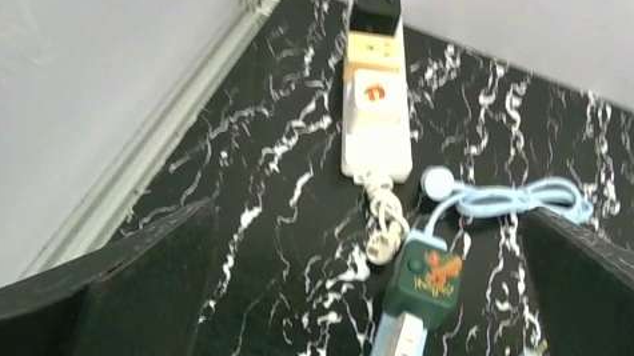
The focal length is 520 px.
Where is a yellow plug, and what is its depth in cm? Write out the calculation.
Pixel: (371, 52)
Endpoints: (346, 56), (402, 56)
Span in pixels = 402 - 346 = 56 px
Real span ~ 6.9 cm
Distance from the camera = focal length * real span / span in pixels = 520 * 6.9 / 56 = 64.1 cm
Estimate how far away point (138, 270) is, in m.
0.097
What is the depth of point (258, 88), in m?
0.659
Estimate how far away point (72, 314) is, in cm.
7.6
